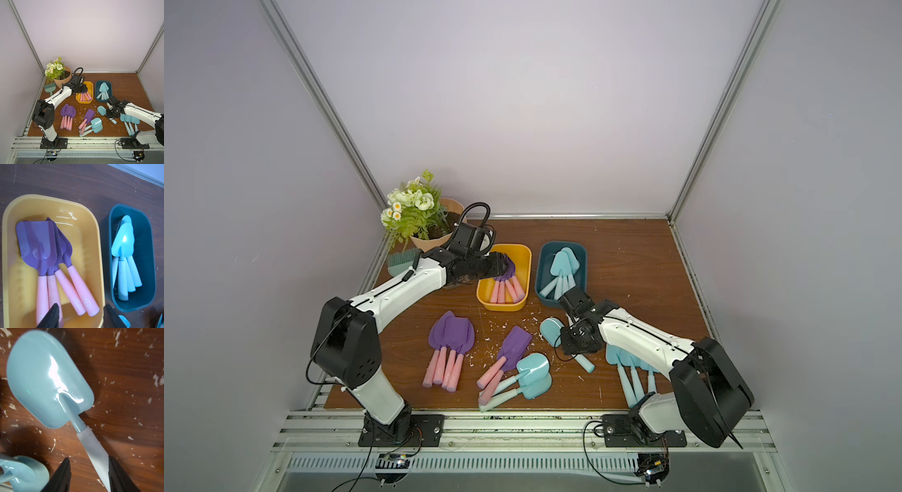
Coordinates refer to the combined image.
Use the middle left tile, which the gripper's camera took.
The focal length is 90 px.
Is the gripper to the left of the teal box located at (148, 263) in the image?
Yes
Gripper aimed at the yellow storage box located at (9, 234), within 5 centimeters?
No
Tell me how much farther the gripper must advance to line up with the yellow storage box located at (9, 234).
0.073 meters
